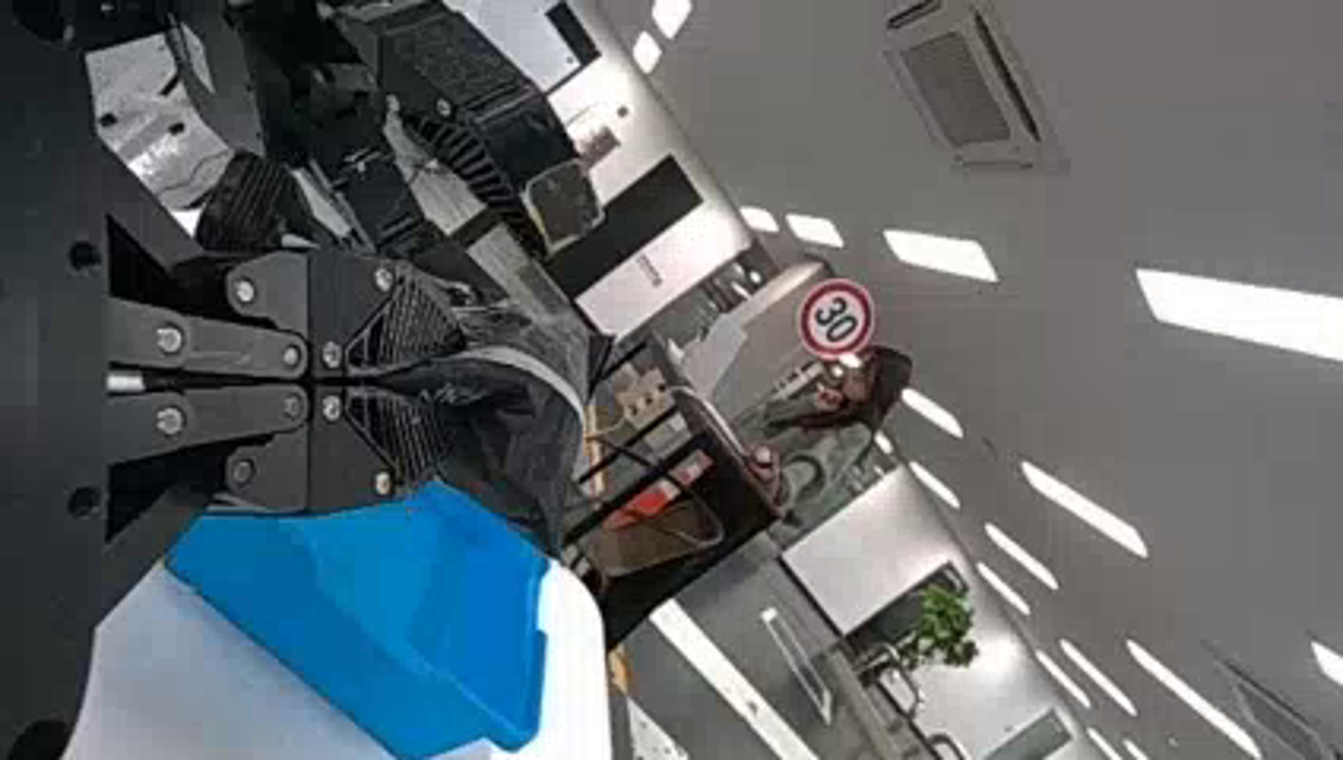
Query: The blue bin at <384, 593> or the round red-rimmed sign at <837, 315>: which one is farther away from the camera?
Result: round red-rimmed sign
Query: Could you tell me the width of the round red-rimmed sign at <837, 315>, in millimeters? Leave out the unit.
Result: 409
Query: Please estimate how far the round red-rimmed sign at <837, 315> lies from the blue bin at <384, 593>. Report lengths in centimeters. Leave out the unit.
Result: 353.1
